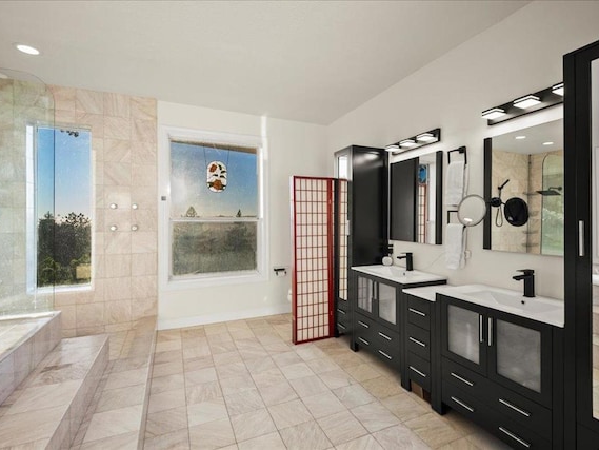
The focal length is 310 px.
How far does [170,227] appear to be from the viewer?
4.16 metres

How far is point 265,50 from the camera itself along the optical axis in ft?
9.25

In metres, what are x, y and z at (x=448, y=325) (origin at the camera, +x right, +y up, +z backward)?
(1.08, -0.72, -2.22)

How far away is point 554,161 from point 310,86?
2.50 meters

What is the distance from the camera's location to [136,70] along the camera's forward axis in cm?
325

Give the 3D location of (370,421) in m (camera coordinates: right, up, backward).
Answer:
(0.51, -1.42, -2.24)

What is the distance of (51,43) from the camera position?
9.11 feet

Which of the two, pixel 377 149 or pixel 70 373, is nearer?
pixel 70 373

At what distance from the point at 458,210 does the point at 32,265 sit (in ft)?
12.4

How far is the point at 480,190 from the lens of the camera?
2505mm

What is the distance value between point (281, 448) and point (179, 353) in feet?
6.06

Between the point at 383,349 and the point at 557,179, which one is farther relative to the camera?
the point at 383,349

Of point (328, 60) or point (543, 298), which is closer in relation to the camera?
point (543, 298)

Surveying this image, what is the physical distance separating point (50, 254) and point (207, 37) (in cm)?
271

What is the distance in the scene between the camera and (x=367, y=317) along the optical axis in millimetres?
3186

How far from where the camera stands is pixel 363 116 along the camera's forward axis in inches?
161

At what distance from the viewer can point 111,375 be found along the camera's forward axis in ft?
8.70

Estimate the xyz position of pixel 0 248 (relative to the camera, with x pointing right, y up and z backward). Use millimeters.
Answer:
(-2210, -171, -2343)

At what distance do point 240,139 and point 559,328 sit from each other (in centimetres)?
404

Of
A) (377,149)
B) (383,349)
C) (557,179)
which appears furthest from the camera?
(377,149)

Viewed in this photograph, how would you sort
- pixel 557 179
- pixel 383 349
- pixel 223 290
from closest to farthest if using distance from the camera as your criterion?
pixel 557 179
pixel 383 349
pixel 223 290

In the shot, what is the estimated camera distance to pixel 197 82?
3513 mm

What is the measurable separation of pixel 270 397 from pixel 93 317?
254cm
